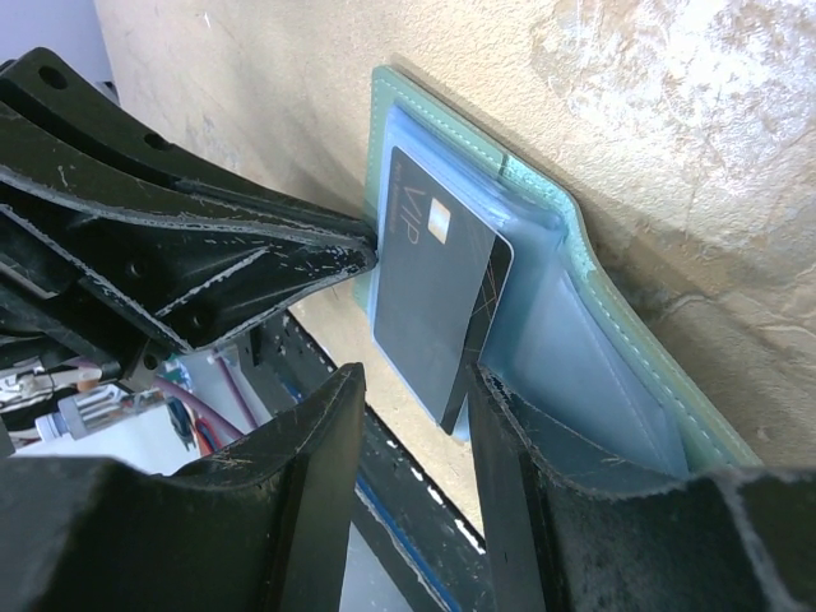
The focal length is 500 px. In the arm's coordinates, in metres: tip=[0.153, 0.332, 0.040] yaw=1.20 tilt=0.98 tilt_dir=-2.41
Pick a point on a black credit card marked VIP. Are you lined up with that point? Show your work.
Black credit card marked VIP: pixel (440, 300)
Going straight down, the gripper lands at: (448, 358)
Gap right in the image ≈ -0.004 m
Gap up in the image ≈ 0.019 m
Image right, in the arm's axes = (cos(yaw), sin(yaw)) = (cos(1.20), sin(1.20)) = (0.362, 0.932)
Image up, in the arm's axes = (-sin(yaw), cos(yaw)) = (-0.932, 0.362)
Move = gap right × image right + gap up × image up = -0.004 × (0.362, 0.932) + 0.019 × (-0.932, 0.362) = (-0.019, 0.003) m
Goal = tip + move = (0.153, 0.332) + (-0.019, 0.003) = (0.134, 0.335) m
Distance to move = √((-0.019)² + 0.003²) = 0.019 m
Lined up (within 0.02 m)? 0.019 < 0.02, so yes
